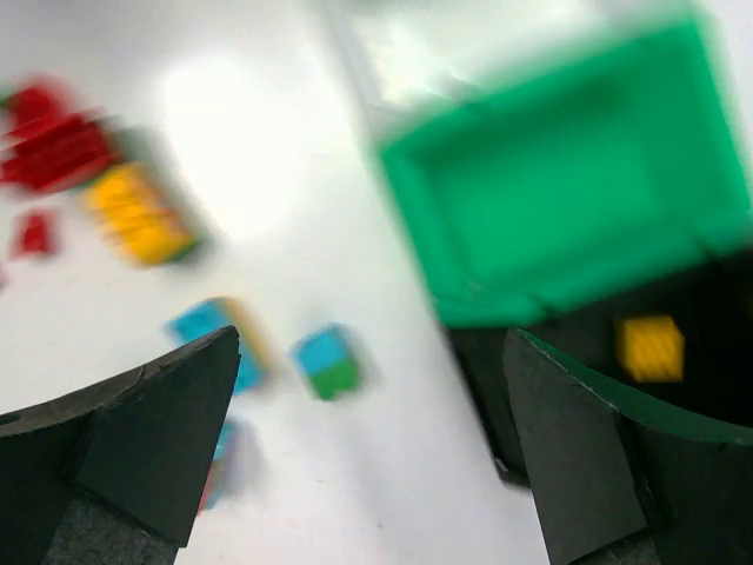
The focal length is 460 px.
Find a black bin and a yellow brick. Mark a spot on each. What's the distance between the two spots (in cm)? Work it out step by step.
Black bin: pixel (577, 324), depth ≈ 31.8 cm
Yellow brick: pixel (652, 349), depth ≈ 30.9 cm
Gap in the image plane ≈ 5.0 cm
Depth gap = 31.8 − 30.9 = 0.9 cm
Distance = √(gap in the image plane² + depth gap²) = √(5.0² + 0.9²) = 5.1 cm
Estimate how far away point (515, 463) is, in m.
0.298
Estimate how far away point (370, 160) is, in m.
0.314
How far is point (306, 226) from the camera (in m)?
0.322
